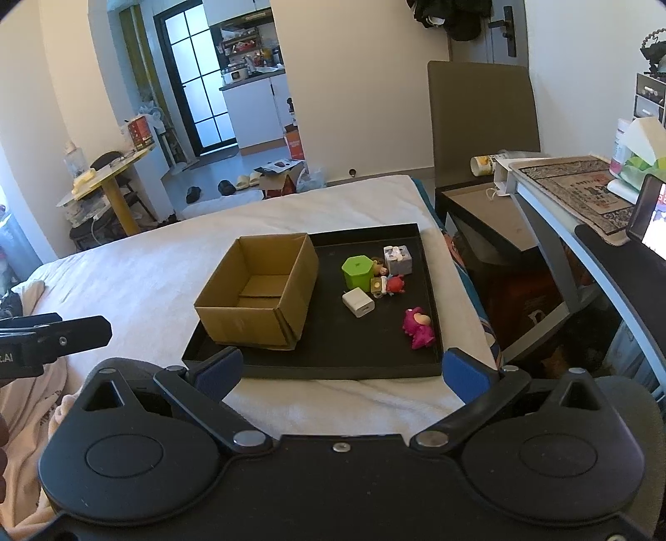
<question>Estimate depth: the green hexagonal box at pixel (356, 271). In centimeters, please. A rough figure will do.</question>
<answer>The camera is 52 cm from the green hexagonal box at pixel (356, 271).</answer>
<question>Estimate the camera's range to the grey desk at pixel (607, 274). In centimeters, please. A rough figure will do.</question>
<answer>It's 20 cm away.</answer>
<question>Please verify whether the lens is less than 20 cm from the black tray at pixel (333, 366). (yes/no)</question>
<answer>No</answer>
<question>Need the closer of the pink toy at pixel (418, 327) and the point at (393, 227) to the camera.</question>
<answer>It's the pink toy at pixel (418, 327).</answer>
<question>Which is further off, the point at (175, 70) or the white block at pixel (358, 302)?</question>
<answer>the point at (175, 70)</answer>
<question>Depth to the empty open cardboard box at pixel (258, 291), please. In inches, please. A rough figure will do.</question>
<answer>That's 23 in.</answer>
